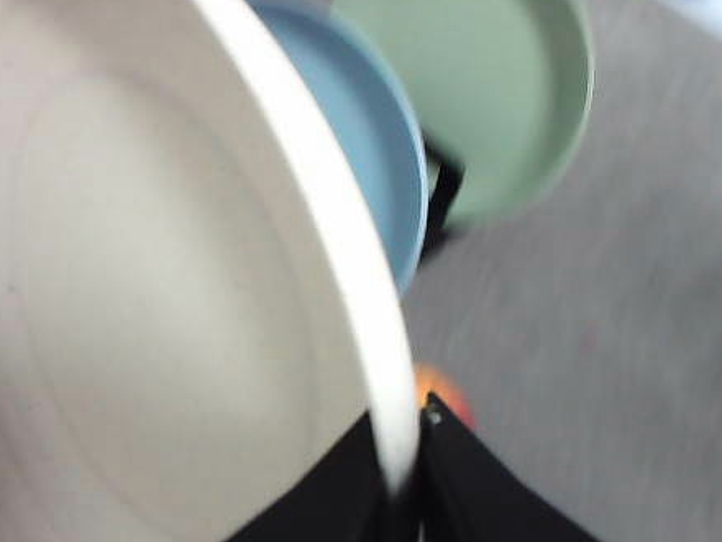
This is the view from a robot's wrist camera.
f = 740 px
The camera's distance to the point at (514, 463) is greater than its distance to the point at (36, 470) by 20.8 cm.
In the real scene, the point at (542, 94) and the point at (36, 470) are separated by 36.3 cm, point to point.
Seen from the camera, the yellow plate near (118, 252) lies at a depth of 18.7 cm.
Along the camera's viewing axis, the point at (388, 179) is 37.3 cm out.
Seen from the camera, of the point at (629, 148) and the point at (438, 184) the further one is the point at (629, 148).
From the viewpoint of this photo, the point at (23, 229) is 20.8 cm away.
